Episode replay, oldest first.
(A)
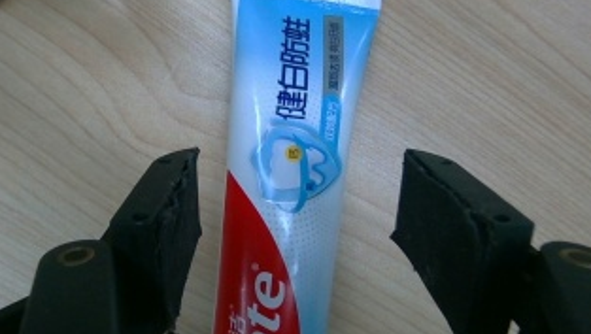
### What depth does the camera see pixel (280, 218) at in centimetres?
Around 13.3 cm.

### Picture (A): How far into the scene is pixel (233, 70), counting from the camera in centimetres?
I'd estimate 14.4 cm.

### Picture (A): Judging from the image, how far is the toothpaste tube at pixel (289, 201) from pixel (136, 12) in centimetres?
approx 9.5 cm

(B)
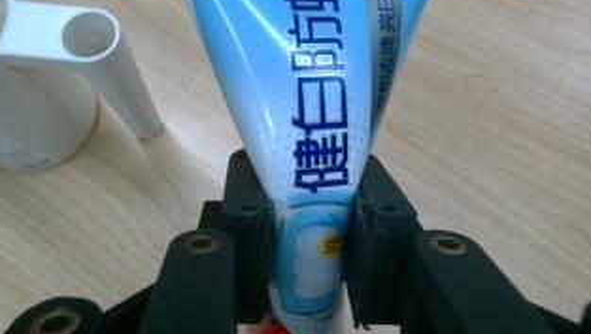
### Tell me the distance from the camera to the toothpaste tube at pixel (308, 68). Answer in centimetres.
I'd estimate 7.4 cm.

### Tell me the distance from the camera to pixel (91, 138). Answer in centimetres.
The camera is 22.9 cm from pixel (91, 138).

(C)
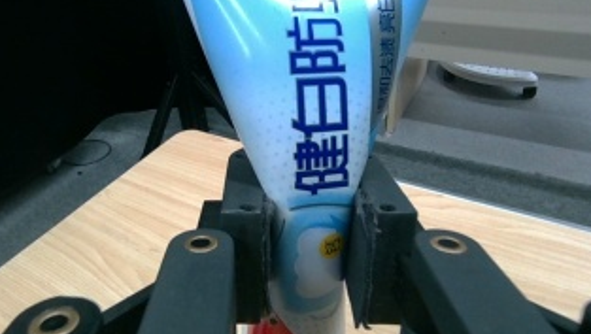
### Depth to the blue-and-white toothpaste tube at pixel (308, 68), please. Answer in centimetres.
Depth: 7.2 cm.

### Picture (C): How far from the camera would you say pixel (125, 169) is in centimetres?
About 157.6 cm from the camera.

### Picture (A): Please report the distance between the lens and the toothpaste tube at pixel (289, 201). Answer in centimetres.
Around 13.5 cm.

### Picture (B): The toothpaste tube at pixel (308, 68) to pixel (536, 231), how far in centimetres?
Just about 22.1 cm.

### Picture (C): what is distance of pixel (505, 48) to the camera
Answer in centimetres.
Maybe 133.3 cm.

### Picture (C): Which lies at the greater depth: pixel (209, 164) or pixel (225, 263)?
Pixel (209, 164) is the farther one.

